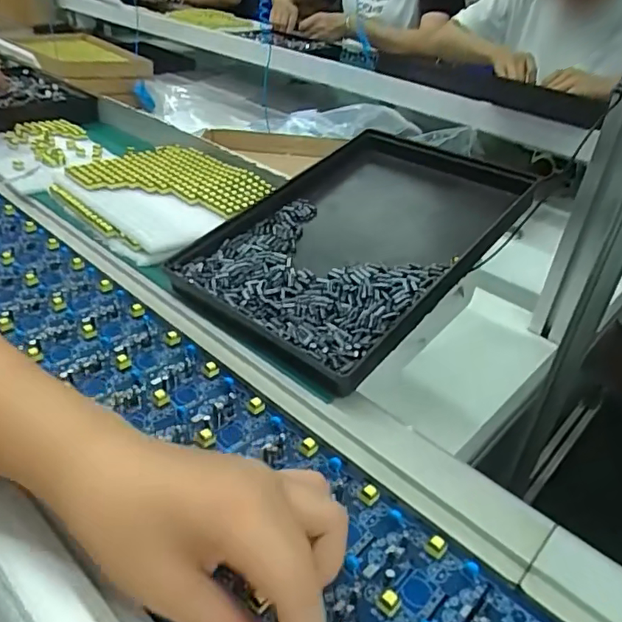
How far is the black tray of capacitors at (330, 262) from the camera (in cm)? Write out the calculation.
Endpoints: (168, 271), (534, 180)
Physical size: about 33.6 cm
Apparent size = sqrt((534 - 168)^2 + (271 - 180)^2) = 377 px
Focal length: about 550 px
Depth = focal length * physical size / apparent size = 550 * 33.6 / 377 = 49.0 cm
